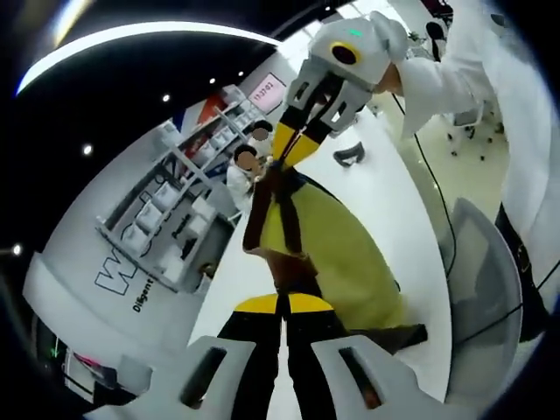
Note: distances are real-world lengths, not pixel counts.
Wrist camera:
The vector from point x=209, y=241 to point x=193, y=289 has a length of 33 inches.
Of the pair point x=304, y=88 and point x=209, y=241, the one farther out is point x=209, y=241.
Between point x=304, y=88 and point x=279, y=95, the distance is 76 inches.
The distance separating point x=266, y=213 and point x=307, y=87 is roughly 6 inches.
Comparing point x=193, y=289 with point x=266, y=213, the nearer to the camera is point x=266, y=213.
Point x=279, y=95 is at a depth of 69 inches.
